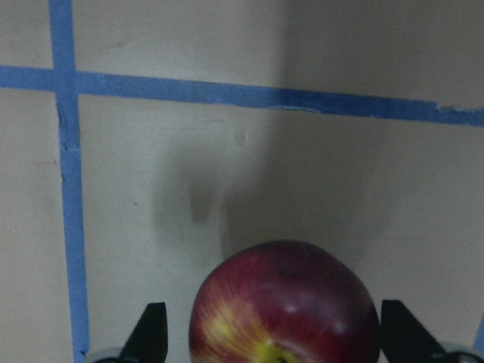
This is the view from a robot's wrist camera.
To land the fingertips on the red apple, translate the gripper 0.2 cm right, 1.7 cm up and 2.9 cm back.
